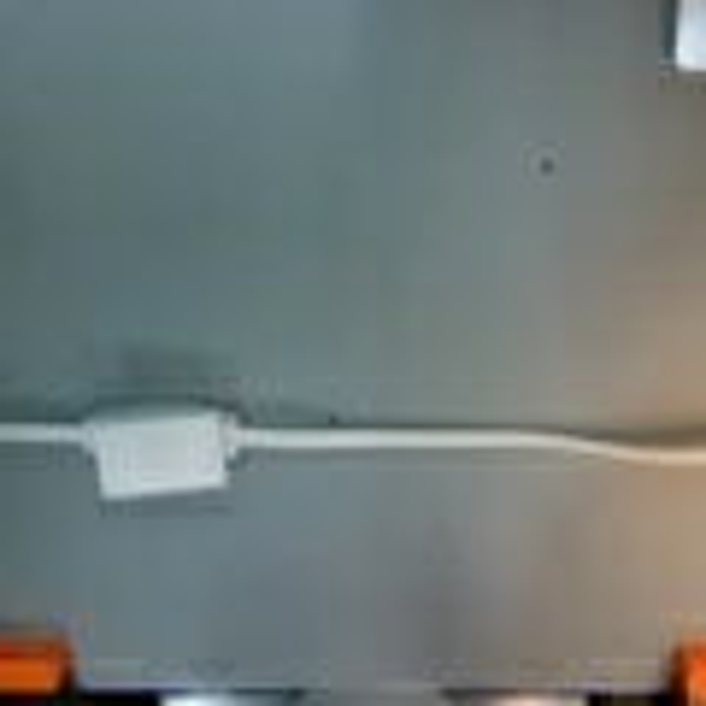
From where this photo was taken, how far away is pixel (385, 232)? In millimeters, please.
318 millimeters
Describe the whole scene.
A white cable with a boxy white piece along it crosses a plain grey surface. Orange parts show at the two bottom corners, and a bit of something white is at the top right. The light looks warmer on the right side.
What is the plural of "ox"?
Oxen
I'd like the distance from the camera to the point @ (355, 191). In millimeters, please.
313 millimeters
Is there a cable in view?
Yes, a cable runs across the surface.
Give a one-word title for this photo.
Cable
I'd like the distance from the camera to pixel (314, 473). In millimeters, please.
356 millimeters
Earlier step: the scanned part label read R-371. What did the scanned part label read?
R-371
